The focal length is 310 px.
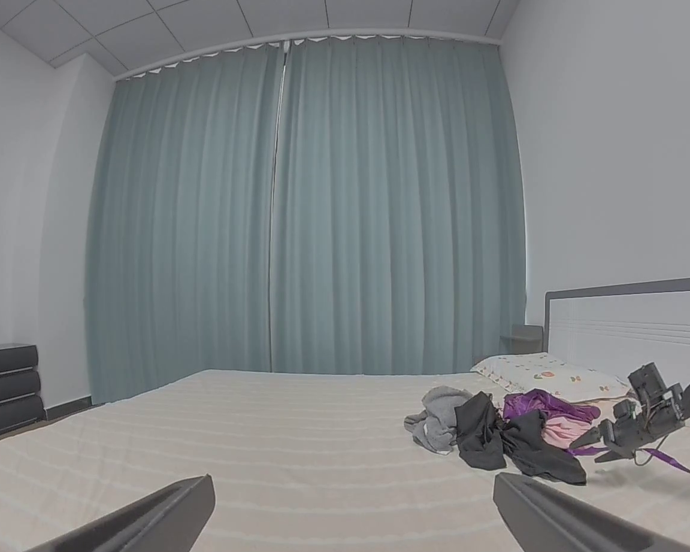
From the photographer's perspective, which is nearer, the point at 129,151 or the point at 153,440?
the point at 153,440

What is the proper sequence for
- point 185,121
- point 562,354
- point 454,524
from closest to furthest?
point 454,524, point 562,354, point 185,121

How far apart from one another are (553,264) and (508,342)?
599 millimetres

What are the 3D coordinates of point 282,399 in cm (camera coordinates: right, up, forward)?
(-24.0, -46.0, 109.4)

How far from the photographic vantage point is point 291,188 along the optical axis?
206.8 centimetres

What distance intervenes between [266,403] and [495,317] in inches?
61.90

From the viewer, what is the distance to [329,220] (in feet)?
6.651

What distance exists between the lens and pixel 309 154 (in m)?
2.089

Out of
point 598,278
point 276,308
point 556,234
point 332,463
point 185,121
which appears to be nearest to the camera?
point 332,463

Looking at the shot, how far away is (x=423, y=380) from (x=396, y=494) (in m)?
1.031

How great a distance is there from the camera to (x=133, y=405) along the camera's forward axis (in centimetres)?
92.7

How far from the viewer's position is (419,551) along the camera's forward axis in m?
0.311

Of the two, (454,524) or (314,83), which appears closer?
(454,524)

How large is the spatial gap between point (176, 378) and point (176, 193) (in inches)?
52.62

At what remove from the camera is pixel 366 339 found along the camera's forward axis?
1.925m

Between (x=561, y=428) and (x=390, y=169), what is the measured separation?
1818mm

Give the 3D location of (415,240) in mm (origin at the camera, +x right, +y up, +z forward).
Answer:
(448, 234, 1978)

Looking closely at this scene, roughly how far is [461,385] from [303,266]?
3.942ft

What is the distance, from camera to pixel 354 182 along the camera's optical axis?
204.7 cm

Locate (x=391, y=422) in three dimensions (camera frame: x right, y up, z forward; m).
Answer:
(0.136, -0.427, 0.834)

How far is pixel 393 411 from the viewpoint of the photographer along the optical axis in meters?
0.954

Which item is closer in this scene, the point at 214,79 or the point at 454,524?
the point at 454,524

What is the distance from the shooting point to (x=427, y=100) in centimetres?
209.6
